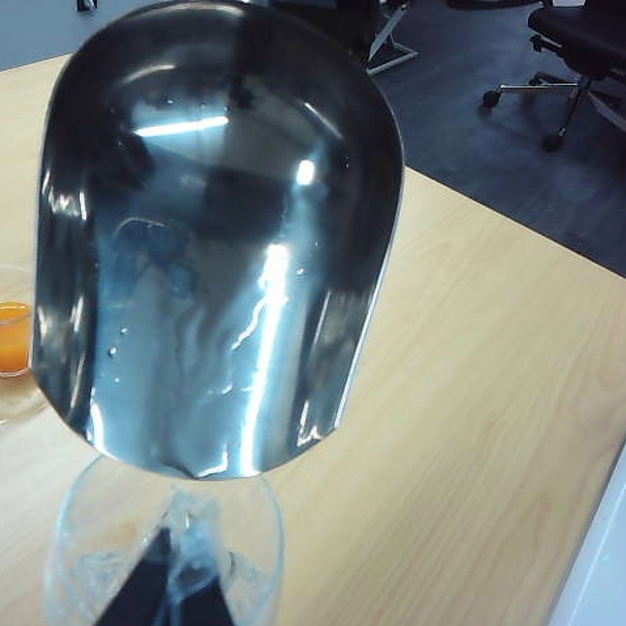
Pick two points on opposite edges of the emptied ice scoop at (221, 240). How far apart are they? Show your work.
Actual size ~ 12.1 cm
Endpoints: (38, 217), (384, 261)
Size in the image = sqrt((384 - 38)**2 + (261 - 217)**2) = 349 px
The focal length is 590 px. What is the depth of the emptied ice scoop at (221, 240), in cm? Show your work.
Distance from the camera = focal length * actual size / size in the image = 590 * 12.1 / 349 = 20.5 cm
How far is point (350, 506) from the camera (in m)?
0.404
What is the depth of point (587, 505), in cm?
43.2
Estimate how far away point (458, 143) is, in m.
2.557
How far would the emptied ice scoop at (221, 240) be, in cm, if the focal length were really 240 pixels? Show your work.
Distance from the camera = focal length * actual size / size in the image = 240 * 12.1 / 349 = 8.3 cm
